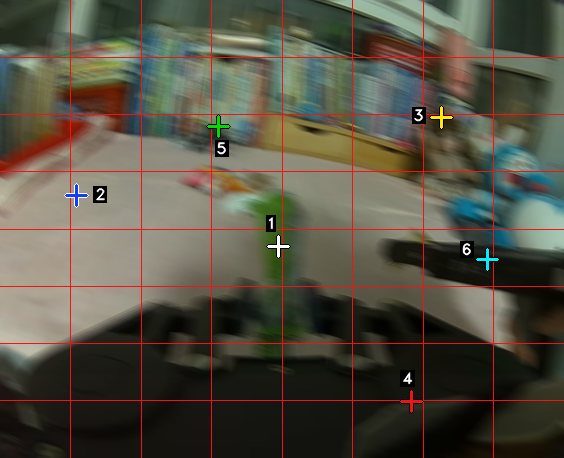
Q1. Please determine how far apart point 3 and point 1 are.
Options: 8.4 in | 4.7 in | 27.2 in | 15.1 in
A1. 27.2 in

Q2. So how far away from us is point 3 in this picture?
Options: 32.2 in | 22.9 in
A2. 22.9 in

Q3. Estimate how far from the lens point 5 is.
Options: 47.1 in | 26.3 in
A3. 26.3 in

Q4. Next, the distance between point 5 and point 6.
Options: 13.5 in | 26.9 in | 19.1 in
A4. 26.9 in

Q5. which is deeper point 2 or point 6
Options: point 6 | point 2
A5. point 2

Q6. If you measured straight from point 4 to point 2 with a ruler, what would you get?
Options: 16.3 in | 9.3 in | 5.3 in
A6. 16.3 in

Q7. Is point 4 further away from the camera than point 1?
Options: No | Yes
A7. No

